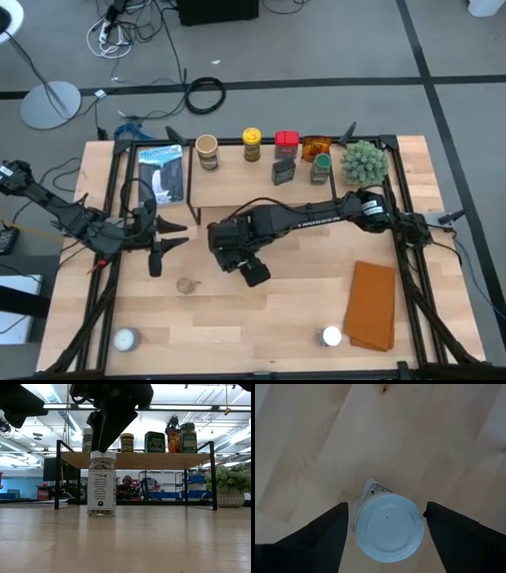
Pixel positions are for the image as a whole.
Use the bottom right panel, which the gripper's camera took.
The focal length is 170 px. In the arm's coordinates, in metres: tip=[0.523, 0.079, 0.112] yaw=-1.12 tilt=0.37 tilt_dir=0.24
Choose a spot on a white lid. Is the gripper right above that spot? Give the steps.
White lid: at (386, 527)
Going straight down, the gripper lands at: (388, 508)
Offset right in the picture ≈ -0.003 m
Offset up in the picture ≈ -0.010 m
Picture right, in the arm's axes = (cos(yaw), sin(yaw)) = (cos(-1.12), sin(-1.12)) = (0.436, -0.900)
Picture up, in the arm's axes = (-sin(yaw), cos(yaw)) = (0.900, 0.436)
Move = offset right · picture right + offset up · picture up = -0.003 · (0.436, -0.900) + (-0.010) · (0.900, 0.436) = (-0.010, -0.002) m
Goal = tip + move = (0.523, 0.079) + (-0.010, -0.002) = (0.513, 0.077) m
Length of the move = √((-0.010)² + (-0.002)²) = 0.010 m
Lined up (within 0.02 m)? 0.010 < 0.02, so yes
